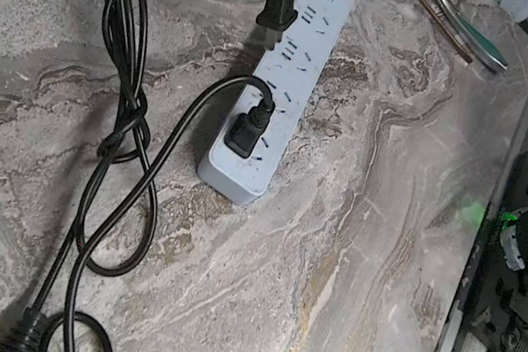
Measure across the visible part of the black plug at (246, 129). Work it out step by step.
Physical span ~ 4.1 cm
Edge pixels: (234, 151), (266, 97)
Apparent span = sqrt((266 - 234)**2 + (151 - 97)**2) = 63 px
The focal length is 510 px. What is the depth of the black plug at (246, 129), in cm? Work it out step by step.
Depth = focal length * physical span / apparent span = 510 * 4.1 / 63 = 33.2 cm
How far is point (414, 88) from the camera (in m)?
0.460
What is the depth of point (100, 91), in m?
0.331
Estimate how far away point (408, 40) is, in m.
0.480
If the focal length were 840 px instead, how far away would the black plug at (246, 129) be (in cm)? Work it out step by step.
Depth = focal length * physical span / apparent span = 840 * 4.1 / 63 = 54.7 cm
